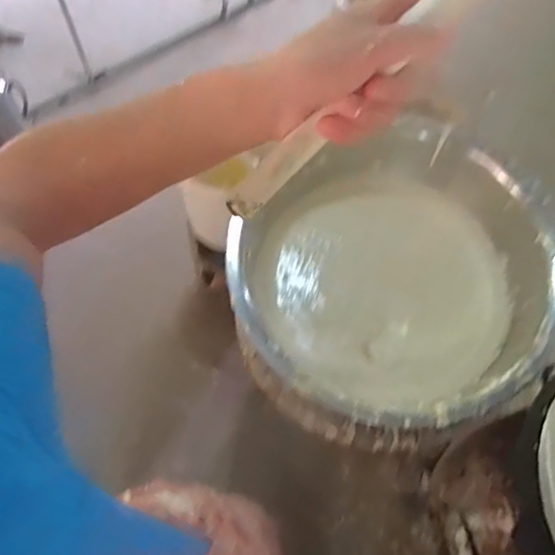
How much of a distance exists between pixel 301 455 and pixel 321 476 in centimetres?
7.2

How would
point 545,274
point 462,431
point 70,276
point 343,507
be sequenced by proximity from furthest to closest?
point 70,276, point 343,507, point 462,431, point 545,274

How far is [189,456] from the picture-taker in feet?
4.848

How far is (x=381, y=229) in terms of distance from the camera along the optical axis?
1.041 meters

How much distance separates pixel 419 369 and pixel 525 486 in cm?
31.5

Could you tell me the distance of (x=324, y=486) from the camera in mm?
1399

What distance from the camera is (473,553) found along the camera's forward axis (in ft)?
2.872

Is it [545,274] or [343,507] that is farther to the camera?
[343,507]

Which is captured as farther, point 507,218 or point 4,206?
point 507,218

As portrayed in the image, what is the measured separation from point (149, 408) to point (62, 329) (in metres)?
0.368

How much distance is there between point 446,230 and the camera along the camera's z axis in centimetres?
102.3

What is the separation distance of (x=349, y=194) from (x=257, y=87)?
0.757m

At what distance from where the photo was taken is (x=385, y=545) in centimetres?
135.7

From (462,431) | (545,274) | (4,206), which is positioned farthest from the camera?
(462,431)

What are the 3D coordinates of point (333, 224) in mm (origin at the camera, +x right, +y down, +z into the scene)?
(110, -106, 1038)

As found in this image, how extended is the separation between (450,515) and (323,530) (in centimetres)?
52.2

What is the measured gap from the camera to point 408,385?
3.252 feet

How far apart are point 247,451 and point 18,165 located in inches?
49.30

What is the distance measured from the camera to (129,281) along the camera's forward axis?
1631mm

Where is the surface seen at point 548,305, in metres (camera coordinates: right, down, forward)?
(0.428, 0.042, 0.854)

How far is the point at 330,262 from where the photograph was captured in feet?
3.429

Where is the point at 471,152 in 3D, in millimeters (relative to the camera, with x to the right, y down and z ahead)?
(356, -232, 973)
